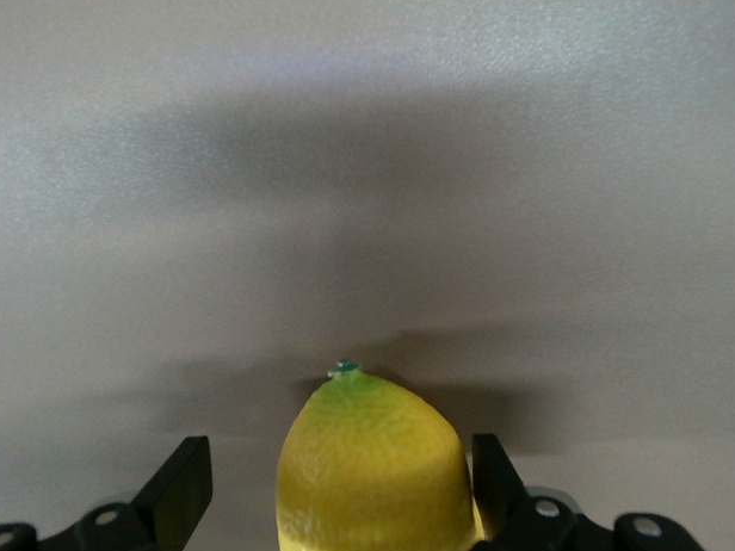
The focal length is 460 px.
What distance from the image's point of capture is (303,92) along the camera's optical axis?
133mm

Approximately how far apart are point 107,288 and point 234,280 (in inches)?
1.94

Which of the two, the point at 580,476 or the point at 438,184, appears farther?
the point at 580,476

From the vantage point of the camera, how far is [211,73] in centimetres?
13.6

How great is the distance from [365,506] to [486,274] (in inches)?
2.93

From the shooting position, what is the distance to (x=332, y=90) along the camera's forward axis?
0.132 m

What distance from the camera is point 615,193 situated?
12.8cm

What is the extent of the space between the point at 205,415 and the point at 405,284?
0.311 feet

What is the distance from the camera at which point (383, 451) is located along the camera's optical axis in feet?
0.421

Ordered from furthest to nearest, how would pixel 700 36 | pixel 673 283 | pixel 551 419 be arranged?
1. pixel 551 419
2. pixel 673 283
3. pixel 700 36

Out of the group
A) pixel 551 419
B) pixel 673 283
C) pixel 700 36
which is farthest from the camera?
pixel 551 419

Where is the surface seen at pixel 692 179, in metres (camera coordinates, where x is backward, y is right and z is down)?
(-0.124, 0.089, -0.026)

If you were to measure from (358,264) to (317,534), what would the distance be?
0.078 meters

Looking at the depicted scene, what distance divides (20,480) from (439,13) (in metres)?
0.251

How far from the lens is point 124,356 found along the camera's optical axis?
17.4 centimetres

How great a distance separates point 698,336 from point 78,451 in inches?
9.30

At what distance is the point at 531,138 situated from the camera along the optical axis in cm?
12.7

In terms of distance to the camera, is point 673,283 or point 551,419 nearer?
point 673,283

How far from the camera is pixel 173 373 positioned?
173 millimetres

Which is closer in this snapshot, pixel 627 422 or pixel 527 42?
pixel 527 42

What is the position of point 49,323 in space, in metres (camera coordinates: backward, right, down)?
(-0.175, -0.121, 0.018)

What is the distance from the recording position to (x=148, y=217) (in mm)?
154

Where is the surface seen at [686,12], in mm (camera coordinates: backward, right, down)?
(-112, 79, -65)
